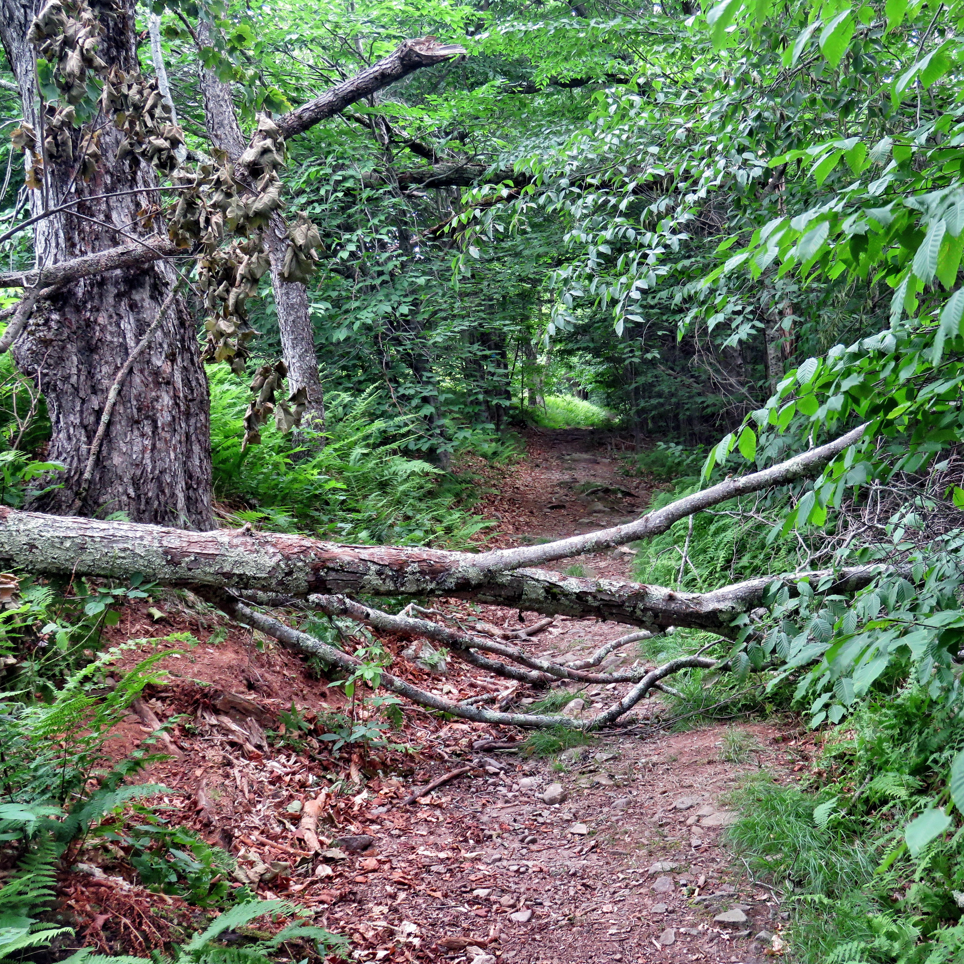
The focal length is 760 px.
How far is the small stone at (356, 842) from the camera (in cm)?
375.2
